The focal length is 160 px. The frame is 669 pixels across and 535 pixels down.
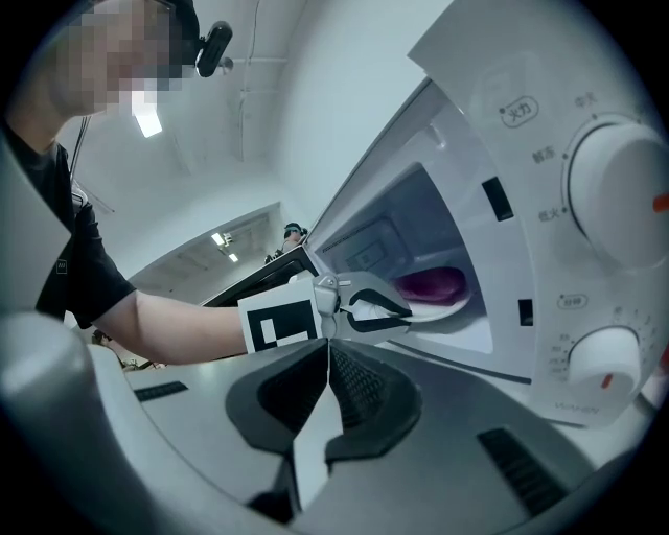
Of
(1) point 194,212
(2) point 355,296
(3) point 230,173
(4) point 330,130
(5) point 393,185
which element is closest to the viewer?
(5) point 393,185

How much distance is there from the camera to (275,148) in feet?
6.776

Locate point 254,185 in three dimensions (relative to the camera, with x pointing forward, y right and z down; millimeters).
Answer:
(2312, -1293, -1313)

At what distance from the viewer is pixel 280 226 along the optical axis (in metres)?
3.110

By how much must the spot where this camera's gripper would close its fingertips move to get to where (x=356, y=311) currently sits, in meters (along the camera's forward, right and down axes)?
(0.250, 0.064, 0.058)

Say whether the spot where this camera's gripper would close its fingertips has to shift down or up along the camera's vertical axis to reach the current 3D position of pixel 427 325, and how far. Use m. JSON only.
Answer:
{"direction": "down", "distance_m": 0.032}

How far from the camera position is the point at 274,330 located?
4.23 inches

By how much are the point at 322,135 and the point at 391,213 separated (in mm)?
1465

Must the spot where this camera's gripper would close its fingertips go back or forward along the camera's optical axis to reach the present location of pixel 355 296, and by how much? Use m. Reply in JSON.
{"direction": "forward", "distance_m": 0.071}

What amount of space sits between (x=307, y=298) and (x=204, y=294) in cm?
544.0

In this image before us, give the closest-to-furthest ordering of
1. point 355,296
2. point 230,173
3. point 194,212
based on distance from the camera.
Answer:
point 355,296, point 194,212, point 230,173

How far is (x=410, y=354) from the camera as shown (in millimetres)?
221

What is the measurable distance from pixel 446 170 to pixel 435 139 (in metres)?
0.020

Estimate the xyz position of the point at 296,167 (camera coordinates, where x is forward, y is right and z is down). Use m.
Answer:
(1.934, -0.492, -1.322)

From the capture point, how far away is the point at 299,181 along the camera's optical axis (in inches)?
81.22

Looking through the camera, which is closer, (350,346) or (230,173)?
(350,346)

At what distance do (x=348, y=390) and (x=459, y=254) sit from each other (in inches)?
14.66

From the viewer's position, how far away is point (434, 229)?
1.174ft

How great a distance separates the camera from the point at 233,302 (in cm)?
31.0

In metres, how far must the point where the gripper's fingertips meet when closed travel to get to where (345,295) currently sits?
0.071

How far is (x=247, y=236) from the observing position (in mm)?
4251

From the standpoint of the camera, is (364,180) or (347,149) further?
(347,149)

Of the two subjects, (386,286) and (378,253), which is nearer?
(386,286)

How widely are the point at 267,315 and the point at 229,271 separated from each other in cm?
527.2

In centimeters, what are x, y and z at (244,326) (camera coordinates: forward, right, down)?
(9.8, -6.2, 4.4)

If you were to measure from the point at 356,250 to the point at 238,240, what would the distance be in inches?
187.44

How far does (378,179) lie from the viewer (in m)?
0.118
